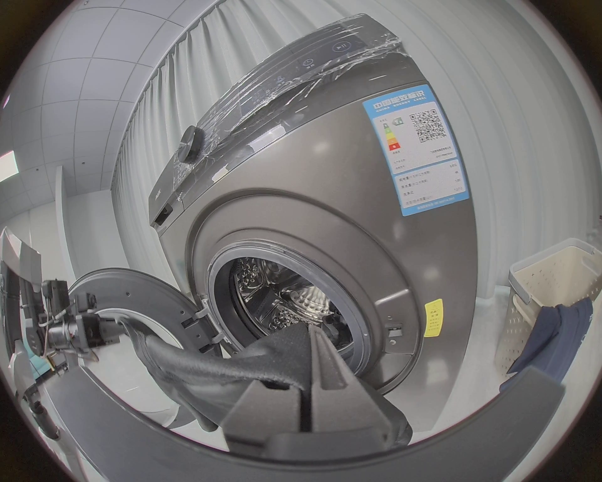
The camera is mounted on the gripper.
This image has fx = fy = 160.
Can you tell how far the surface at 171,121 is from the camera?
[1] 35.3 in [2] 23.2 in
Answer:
1
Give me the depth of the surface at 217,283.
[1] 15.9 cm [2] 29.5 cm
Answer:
2
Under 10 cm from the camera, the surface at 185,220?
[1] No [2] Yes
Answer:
1
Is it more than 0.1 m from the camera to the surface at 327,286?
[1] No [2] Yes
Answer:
2
